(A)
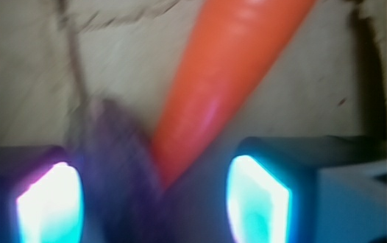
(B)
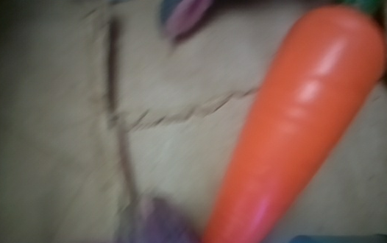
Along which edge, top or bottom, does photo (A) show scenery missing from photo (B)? bottom
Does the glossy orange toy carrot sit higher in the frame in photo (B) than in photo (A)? no
